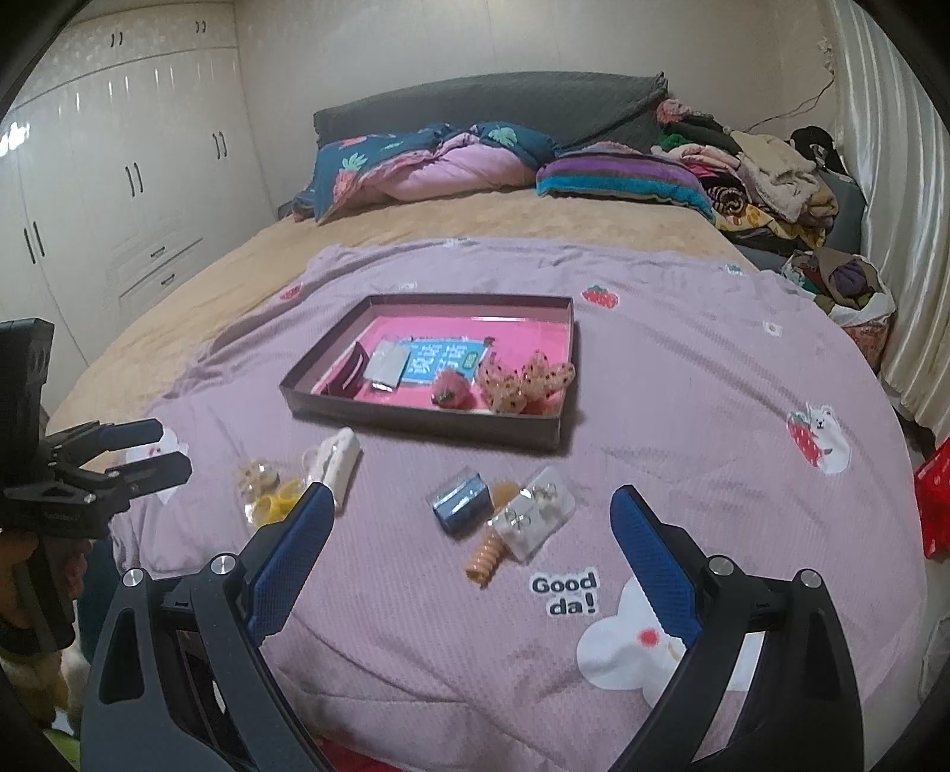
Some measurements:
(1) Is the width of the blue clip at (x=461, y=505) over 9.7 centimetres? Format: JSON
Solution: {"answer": false}
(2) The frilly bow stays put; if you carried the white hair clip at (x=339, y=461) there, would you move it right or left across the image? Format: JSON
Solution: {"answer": "right"}
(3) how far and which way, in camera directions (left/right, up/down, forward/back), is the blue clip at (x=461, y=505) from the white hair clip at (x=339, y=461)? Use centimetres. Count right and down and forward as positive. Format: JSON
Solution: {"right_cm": 10.7, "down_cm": 2.1, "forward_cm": -4.5}
